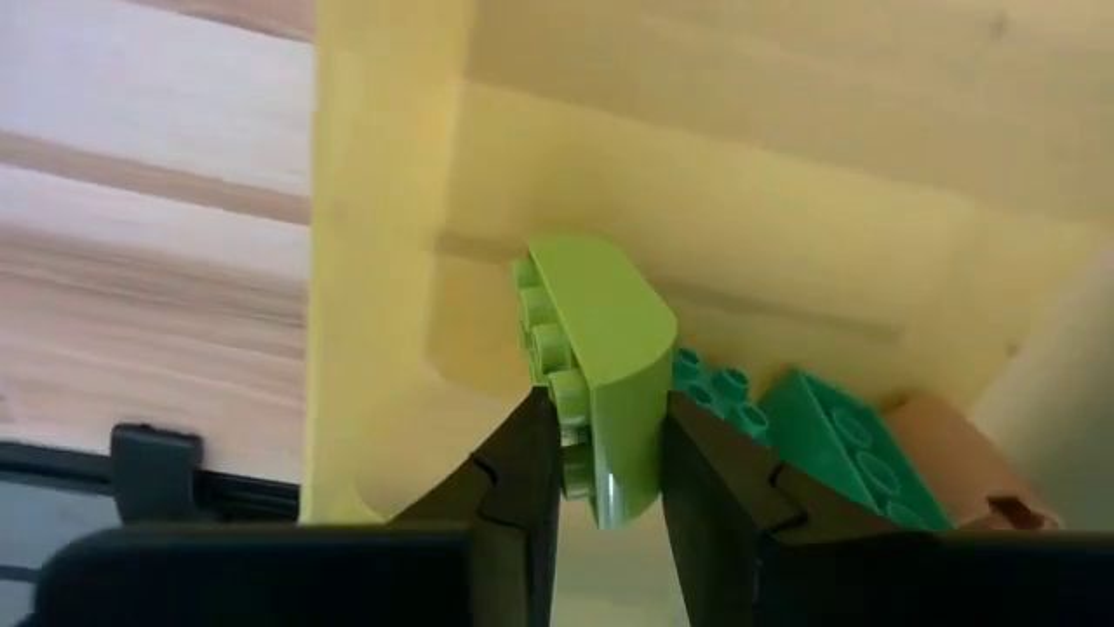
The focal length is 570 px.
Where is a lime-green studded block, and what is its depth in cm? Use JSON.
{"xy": [597, 338], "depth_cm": 9.2}
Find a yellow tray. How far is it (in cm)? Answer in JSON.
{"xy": [651, 124], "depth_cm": 13.1}
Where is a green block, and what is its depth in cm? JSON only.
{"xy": [829, 434], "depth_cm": 13.8}
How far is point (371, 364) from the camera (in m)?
0.166
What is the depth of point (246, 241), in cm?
14.6
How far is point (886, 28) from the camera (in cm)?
12.0
